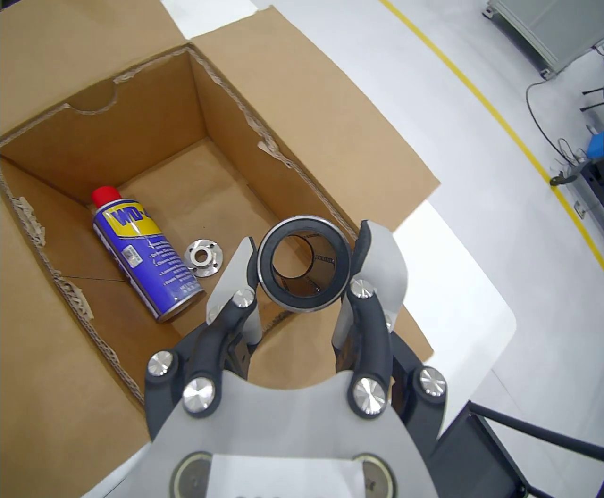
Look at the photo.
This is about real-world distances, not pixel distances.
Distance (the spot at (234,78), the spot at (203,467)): 29.5 cm.
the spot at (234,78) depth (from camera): 23.4 cm.
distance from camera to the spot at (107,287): 22.8 cm.
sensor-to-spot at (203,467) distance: 4.6 cm.
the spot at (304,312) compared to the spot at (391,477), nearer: The spot at (391,477).
